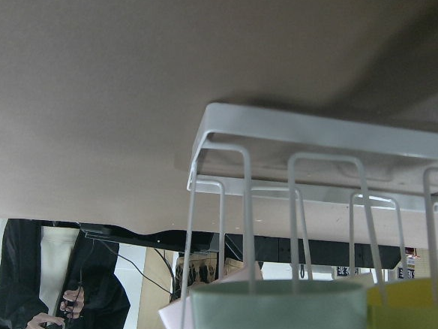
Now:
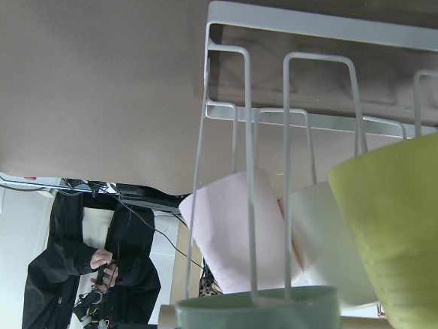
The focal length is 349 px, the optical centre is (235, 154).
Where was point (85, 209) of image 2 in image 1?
[44, 228]
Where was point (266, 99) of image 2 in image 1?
[256, 173]
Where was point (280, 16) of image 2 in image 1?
[286, 122]
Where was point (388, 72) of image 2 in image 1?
[390, 160]
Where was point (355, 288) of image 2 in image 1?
out of view
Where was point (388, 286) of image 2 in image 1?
out of view
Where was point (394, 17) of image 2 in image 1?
[408, 124]
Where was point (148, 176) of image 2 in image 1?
[116, 219]
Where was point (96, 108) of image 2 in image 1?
[60, 173]
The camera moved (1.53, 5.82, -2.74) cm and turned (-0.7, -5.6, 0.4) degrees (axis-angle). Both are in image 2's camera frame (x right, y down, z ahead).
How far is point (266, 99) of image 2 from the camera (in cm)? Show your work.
Same point in image 1: (256, 173)
Lens distortion: small
With the camera's turn undone = (256, 173) rotated by (0.7, 5.6, -0.4) degrees = (291, 169)
Parallax in y = 169 − 99 = 70 px
Pixels from centre = 169 − 154 = 15 px
Depth = (focal length × move down − pixels from centre × move ahead) / parallax = (349 × 5.82 − 15 × (-2.74)) / 70 = (2031.18 − (-41.1)) / 70 = 2072.28 / 70 = 29.6 cm
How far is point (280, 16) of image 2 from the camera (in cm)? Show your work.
Same point in image 1: (286, 122)
Lens distortion: small
With the camera's turn undone = (286, 122) rotated by (0.7, 5.6, -0.4) degrees = (321, 117)
Parallax in y = 117 − 16 = 101 px
Pixels from centre = 117 − 154 = -37 px
Depth = (focal length × move down − pixels from centre × move ahead) / parallax = (349 × 5.82 − (-37) × (-2.74)) / 101 = (2031.18 − 101.38) / 101 = 1929.8 / 101 = 19.1 cm
